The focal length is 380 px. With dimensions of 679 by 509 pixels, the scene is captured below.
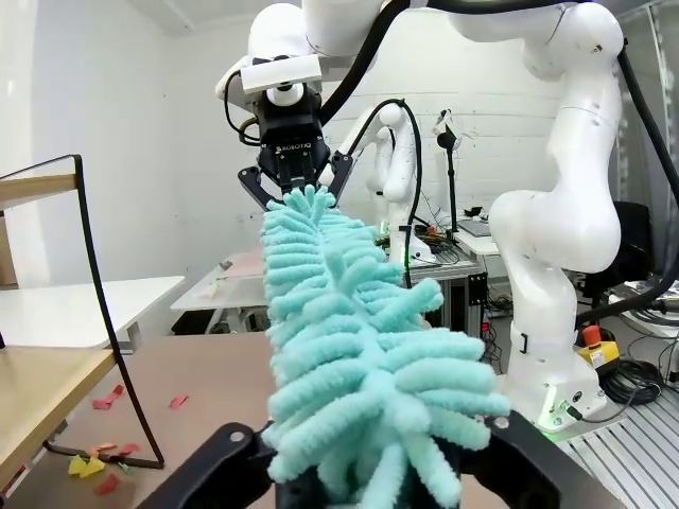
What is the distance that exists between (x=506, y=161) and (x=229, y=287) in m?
2.68

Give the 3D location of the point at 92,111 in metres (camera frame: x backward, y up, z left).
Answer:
(-1.811, 0.872, 1.448)

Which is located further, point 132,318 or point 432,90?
point 432,90

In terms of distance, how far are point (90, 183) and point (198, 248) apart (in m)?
1.47

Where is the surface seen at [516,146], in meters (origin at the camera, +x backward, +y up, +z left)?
(-3.196, 1.051, -1.633)

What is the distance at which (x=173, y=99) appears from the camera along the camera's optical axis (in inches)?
115.75

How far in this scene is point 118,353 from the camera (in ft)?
1.10

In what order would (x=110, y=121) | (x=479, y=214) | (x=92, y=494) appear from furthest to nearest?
(x=479, y=214) > (x=110, y=121) > (x=92, y=494)

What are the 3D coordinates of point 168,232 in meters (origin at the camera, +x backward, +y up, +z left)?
(-2.855, 0.221, 1.365)

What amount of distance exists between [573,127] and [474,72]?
3113 mm

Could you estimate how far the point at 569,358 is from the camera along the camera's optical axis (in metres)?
0.55

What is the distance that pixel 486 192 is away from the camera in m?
3.26

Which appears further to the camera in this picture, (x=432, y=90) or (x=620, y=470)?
(x=432, y=90)

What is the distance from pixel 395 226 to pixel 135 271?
1731mm

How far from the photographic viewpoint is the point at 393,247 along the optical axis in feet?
5.68

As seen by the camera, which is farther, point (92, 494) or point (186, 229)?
point (186, 229)

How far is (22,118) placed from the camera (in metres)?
1.25

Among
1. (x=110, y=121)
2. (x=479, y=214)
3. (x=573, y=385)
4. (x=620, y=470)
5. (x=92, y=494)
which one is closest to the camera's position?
(x=92, y=494)

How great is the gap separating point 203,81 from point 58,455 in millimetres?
3248

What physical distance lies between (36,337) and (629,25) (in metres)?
4.28

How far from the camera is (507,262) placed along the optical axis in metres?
0.60

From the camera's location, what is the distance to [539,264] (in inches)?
22.00

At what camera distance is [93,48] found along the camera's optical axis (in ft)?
5.68
